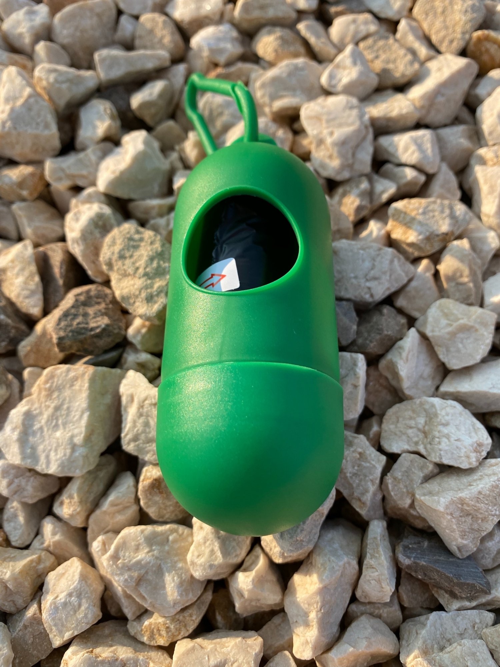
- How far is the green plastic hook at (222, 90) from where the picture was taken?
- The camera is 19.3cm from the green plastic hook at (222, 90).
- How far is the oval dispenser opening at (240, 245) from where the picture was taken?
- The camera is 16.5cm from the oval dispenser opening at (240, 245).
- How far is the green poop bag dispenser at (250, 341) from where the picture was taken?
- The camera is 14.3cm from the green poop bag dispenser at (250, 341).
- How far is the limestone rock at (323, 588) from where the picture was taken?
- The camera is 15.3cm from the limestone rock at (323, 588).
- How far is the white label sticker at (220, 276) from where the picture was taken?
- The camera is 15.9cm from the white label sticker at (220, 276).
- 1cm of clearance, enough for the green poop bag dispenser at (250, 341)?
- no
